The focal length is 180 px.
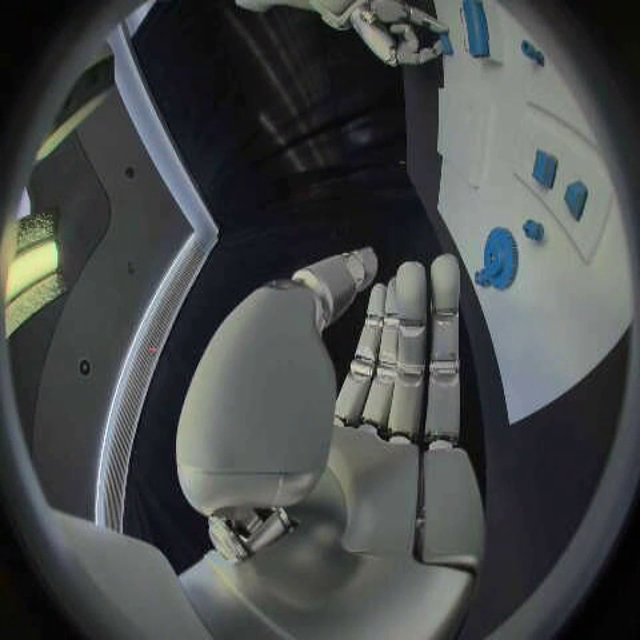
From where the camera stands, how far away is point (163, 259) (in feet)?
3.82

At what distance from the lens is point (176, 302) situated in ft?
4.19

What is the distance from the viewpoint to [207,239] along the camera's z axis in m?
1.58

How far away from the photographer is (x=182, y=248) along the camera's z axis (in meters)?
1.32

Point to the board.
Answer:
[560, 307]

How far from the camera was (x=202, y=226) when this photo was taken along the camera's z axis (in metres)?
1.51

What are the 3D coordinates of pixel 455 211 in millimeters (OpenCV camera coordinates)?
(259, -169, 272)

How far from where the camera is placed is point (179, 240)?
4.236 feet

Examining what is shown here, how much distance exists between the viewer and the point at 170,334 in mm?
1226

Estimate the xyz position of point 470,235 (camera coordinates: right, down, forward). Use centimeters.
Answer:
(24.6, -11.2, 22.9)

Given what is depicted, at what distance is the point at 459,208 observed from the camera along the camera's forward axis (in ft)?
0.82
